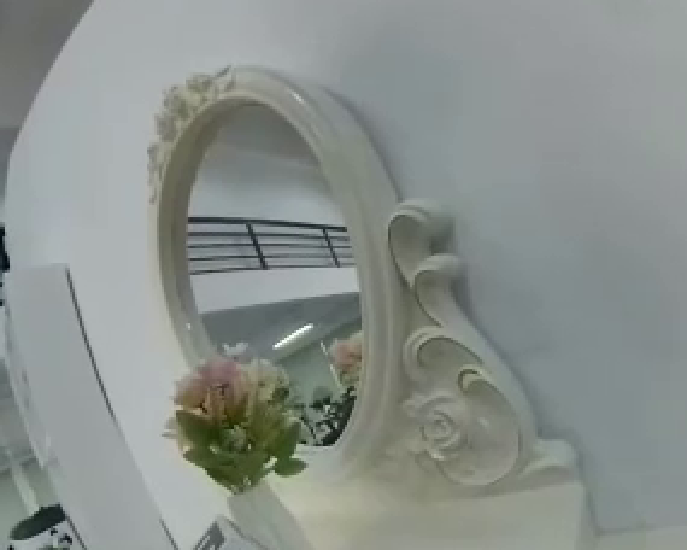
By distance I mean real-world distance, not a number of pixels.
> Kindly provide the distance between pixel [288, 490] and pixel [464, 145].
55.0 centimeters
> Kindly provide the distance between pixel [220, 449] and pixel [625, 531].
44.6 centimeters
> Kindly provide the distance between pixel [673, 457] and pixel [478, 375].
22.2 centimeters
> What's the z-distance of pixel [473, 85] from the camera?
38.1 centimeters
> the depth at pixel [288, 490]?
52.6 centimeters
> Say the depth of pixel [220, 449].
32.2 centimeters
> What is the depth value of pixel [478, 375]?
33.3 centimeters
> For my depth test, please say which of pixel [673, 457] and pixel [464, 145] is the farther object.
pixel [464, 145]
